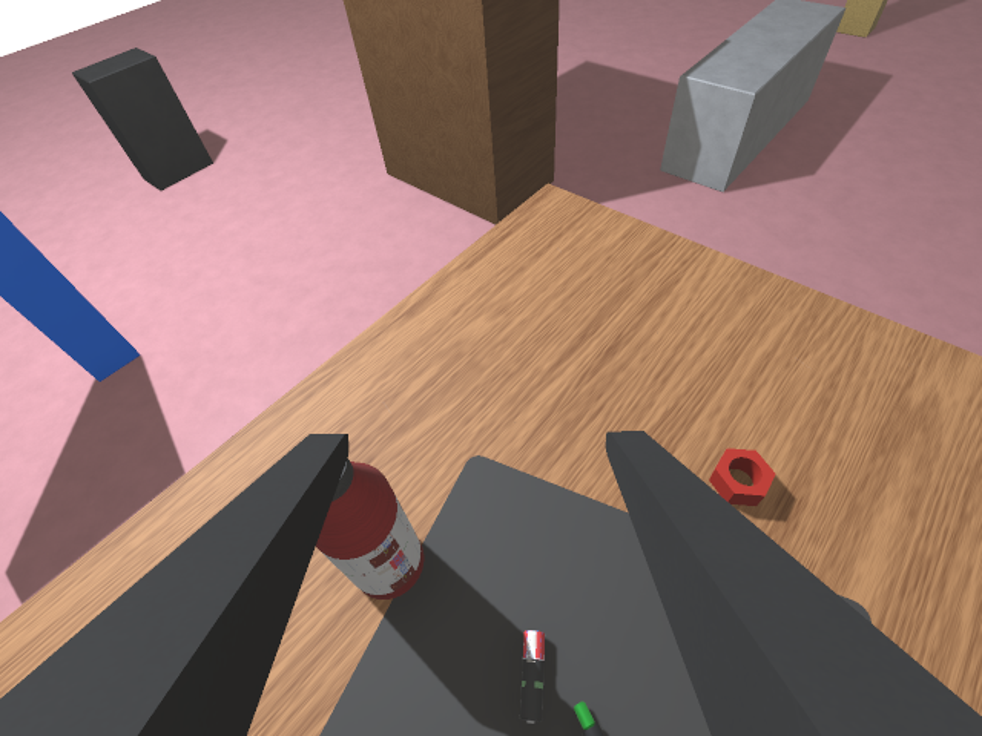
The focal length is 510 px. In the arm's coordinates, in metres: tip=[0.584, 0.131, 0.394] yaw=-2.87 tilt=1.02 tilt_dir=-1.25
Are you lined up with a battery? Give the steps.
Battery: pixel (533, 676)
Spot straight below the gripper: (519, 667)
Gap right in the picture ≈ 0.009 m
Gap up in the picture ≈ -0.007 m
Picture right, in the arm's axes = (cos(yaw), sin(yaw)) = (cos(-2.87), sin(-2.87)) = (-0.963, -0.268)
Picture up, in the arm's axes = (-sin(yaw), cos(yaw)) = (0.268, -0.963)
Move = gap right × picture right + gap up × picture up = 0.009 × (-0.963, -0.268) + (-0.007) × (0.268, -0.963) = (-0.011, 0.004) m
Goal = tip + move = (0.584, 0.131) + (-0.011, 0.004) = (0.573, 0.135) m
Distance to move = √((-0.011)² + 0.004²) = 0.012 m
Lined up (within 0.02 m)? 0.012 < 0.02, so yes
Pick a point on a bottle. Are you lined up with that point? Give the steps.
Bottle: pixel (370, 534)
Spot straight below the gripper: (519, 667)
Gap right in the picture ≈ -0.078 m
Gap up in the picture ≈ 0.054 m
Picture right, in the arm's axes = (cos(yaw), sin(yaw)) = (cos(-2.87), sin(-2.87)) = (-0.963, -0.268)
Picture up, in the arm's axes = (-sin(yaw), cos(yaw)) = (0.268, -0.963)
Move = gap right × picture right + gap up × picture up = -0.078 × (-0.963, -0.268) + 0.054 × (0.268, -0.963) = (0.090, -0.031) m
Goal = tip + move = (0.584, 0.131) + (0.090, -0.031) = (0.674, 0.100) m
Distance to move = √(0.090² + (-0.031)²) = 0.095 m
Lined up (within 0.02 m)? 0.095 ≥ 0.02, so no
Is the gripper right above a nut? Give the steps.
Nut: pixel (748, 466)
Spot straight below the gripper: (519, 667)
Gap right in the picture ≈ 0.192 m
Gap up in the picture ≈ 0.132 m
Picture right, in the arm's axes = (cos(yaw), sin(yaw)) = (cos(-2.87), sin(-2.87)) = (-0.963, -0.268)
Picture up, in the arm's axes = (-sin(yaw), cos(yaw)) = (0.268, -0.963)
Move = gap right × picture right + gap up × picture up = 0.192 × (-0.963, -0.268) + 0.132 × (0.268, -0.963) = (-0.150, -0.179) m
Goal = tip + move = (0.584, 0.131) + (-0.150, -0.179) = (0.434, -0.048) m
Distance to move = √((-0.150)² + (-0.179)²) = 0.234 m
Lined up (within 0.02 m)? 0.234 ≥ 0.02, so no
